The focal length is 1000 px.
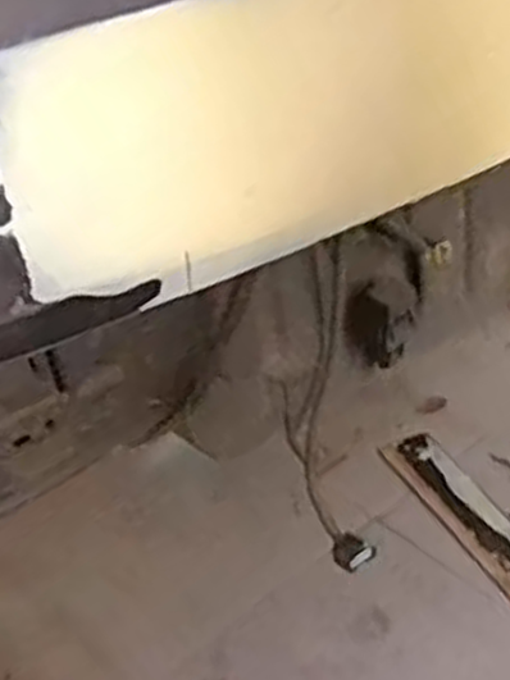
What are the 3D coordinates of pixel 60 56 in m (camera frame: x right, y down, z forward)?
(-0.059, -0.086, 0.329)

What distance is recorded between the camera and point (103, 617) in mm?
1037

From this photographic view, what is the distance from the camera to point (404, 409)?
127.4cm

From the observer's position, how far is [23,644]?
3.334 feet

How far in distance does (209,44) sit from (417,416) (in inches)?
37.61

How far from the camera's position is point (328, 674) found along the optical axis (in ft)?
3.16

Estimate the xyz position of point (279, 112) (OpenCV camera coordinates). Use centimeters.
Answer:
(1.0, -8.2, 37.9)

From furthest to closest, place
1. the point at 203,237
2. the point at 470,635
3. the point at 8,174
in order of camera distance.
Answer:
the point at 470,635 → the point at 203,237 → the point at 8,174

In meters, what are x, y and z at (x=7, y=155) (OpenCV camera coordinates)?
(-0.077, -0.057, 0.335)

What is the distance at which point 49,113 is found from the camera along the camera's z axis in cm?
33.5

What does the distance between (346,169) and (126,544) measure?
30.92 inches

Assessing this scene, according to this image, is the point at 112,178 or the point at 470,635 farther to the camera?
the point at 470,635

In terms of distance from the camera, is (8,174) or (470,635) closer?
(8,174)

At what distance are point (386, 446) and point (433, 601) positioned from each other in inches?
9.48

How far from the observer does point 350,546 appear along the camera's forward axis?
684 millimetres

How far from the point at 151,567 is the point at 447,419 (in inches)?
16.59

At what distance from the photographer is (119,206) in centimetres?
36.2

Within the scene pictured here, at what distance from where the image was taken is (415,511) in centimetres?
111.3

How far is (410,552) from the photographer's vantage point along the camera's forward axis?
1066mm

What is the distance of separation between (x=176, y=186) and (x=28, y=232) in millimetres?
55

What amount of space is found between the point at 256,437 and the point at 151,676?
0.41 m

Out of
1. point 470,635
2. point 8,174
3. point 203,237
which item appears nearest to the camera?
point 8,174
